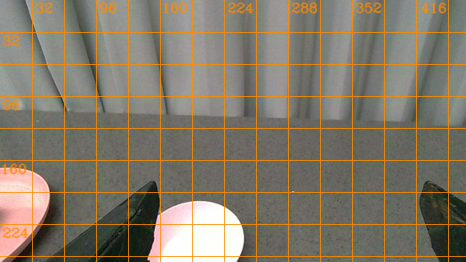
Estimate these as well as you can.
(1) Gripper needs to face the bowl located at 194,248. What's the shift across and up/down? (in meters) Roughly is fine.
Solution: Left by 0.09 m, down by 0.29 m
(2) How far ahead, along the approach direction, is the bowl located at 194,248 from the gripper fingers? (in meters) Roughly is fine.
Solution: 0.20 m
